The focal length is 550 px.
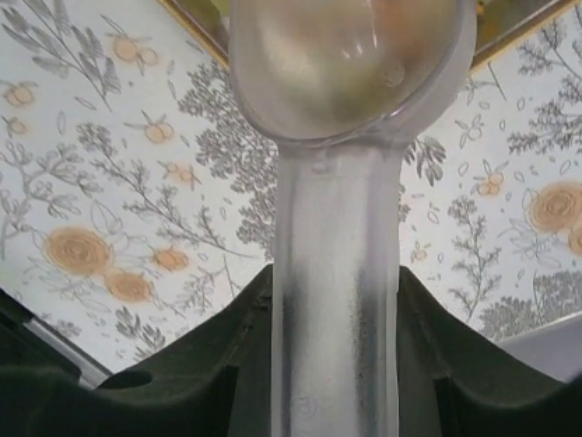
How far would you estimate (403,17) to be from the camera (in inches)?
5.20

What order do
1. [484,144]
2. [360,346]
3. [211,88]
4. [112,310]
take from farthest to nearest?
[112,310] > [484,144] > [211,88] > [360,346]

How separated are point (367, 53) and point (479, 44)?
0.375ft

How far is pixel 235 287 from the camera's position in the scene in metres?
0.376

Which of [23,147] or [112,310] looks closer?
[23,147]

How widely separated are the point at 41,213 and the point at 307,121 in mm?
253

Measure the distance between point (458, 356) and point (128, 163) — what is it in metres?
0.263

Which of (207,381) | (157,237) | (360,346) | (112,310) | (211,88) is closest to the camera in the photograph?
(207,381)

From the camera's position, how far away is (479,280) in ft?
1.228

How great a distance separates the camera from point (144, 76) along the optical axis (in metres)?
0.280

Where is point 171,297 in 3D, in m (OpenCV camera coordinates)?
(-0.080, 0.053, 0.382)

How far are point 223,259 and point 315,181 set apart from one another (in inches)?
9.39

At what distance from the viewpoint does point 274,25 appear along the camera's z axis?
0.137 meters

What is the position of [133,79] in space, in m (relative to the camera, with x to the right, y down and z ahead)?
(-0.078, -0.070, 0.281)

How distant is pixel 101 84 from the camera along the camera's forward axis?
0.283 m

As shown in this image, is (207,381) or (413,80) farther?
(413,80)

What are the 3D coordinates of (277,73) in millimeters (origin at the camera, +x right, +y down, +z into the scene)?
(-3, -36, 137)

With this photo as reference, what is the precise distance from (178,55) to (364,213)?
18.1cm

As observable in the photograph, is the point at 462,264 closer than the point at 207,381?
No

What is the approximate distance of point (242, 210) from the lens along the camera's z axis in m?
0.335

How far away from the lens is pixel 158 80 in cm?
28.1

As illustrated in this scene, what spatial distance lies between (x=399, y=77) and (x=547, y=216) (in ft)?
0.824

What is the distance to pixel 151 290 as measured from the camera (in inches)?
14.86
